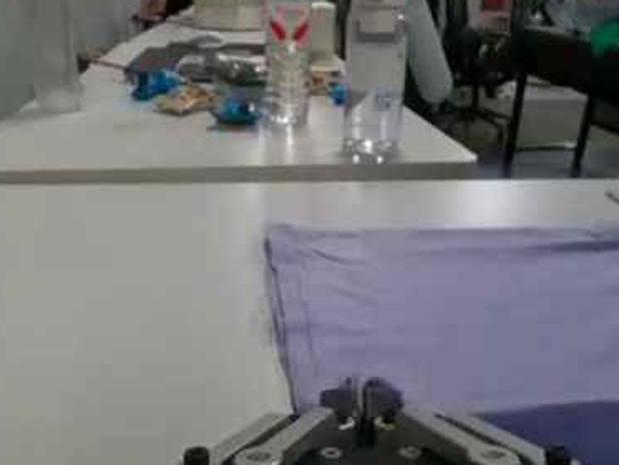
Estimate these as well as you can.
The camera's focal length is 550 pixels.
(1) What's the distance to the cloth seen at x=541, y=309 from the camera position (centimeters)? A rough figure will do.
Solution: 34 cm.
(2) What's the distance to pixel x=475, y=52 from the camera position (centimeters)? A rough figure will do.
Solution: 362 cm.
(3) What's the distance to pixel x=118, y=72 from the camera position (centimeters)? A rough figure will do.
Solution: 111 cm.
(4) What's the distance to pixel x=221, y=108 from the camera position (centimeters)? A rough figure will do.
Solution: 74 cm.
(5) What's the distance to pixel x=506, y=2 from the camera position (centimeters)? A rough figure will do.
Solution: 489 cm.
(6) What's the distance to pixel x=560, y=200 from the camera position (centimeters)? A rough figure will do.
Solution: 52 cm.
